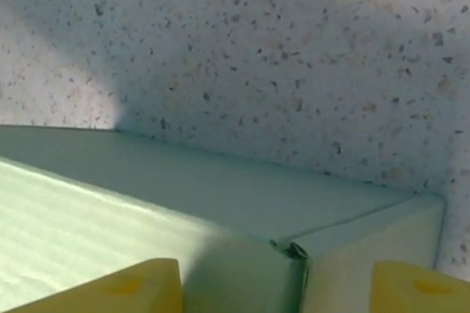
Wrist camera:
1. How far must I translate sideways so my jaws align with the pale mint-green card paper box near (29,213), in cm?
Left: 5.8 centimeters.
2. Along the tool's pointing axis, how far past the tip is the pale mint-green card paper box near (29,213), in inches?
1.2 inches.
